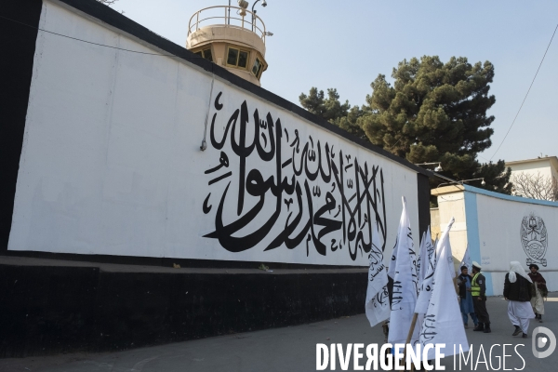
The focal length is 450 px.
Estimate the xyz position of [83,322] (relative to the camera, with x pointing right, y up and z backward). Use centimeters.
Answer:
(-245, -170, -568)

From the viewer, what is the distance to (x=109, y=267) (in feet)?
20.6

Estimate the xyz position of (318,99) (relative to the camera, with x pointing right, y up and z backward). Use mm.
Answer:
(3093, 6731, -35531)

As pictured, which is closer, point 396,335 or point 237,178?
point 396,335

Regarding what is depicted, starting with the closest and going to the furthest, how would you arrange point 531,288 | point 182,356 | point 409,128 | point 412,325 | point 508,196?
1. point 412,325
2. point 182,356
3. point 531,288
4. point 508,196
5. point 409,128

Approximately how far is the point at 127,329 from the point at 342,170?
7887 millimetres

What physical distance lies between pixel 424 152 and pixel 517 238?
6.96 m

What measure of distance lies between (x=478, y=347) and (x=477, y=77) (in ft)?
76.8

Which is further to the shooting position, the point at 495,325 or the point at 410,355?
the point at 495,325

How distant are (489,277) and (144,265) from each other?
48.3 ft

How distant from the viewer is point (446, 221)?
18.6m

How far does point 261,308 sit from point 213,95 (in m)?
4.14

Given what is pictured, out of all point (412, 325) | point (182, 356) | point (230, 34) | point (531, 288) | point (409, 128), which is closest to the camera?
point (412, 325)

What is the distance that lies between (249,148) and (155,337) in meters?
4.26

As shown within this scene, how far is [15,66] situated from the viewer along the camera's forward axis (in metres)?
5.84

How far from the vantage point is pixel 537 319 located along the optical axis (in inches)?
423

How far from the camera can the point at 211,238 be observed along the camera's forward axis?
828 centimetres

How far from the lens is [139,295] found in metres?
6.39

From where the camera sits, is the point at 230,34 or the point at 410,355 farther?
the point at 230,34

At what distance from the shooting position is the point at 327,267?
37.7 feet

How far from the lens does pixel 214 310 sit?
7523 mm

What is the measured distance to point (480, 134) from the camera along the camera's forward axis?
26.5m

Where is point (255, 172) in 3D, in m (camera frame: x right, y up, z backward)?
(-0.49, 0.28, -9.43)
